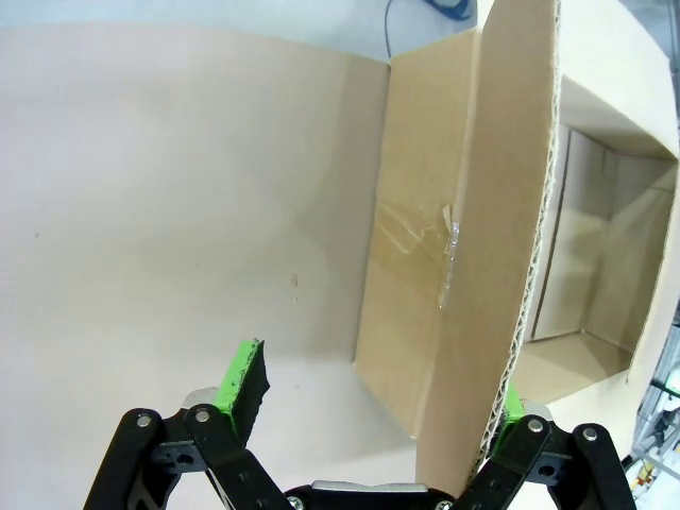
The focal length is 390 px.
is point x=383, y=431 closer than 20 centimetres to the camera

no

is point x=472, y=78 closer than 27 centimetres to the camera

yes

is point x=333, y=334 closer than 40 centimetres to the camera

yes

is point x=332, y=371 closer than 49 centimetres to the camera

yes

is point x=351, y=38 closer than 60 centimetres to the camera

yes

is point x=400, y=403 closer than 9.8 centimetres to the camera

no

